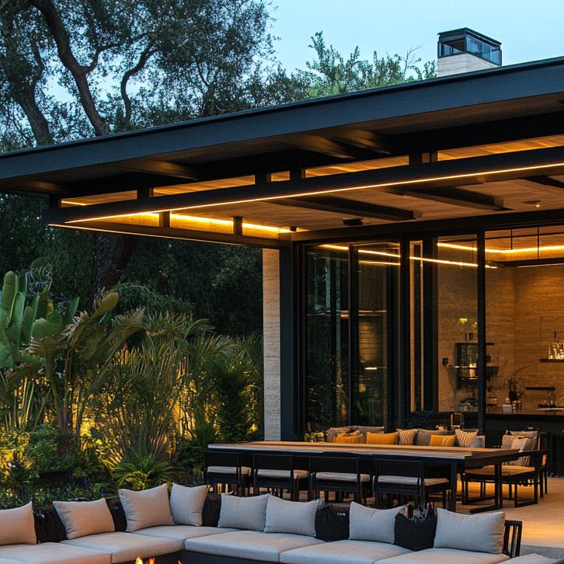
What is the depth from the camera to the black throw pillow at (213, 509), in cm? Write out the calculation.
Edge pixels: (213, 492), (209, 526)
Real span across the view ≈ 32.5 cm
Span in the image = √((213 - 209)² + (526 - 492)²) = 34 px
Focal length ≈ 1110 px
Depth = focal length × real span / span in the image = 1110 × 32.5 / 34 = 1061.0 cm
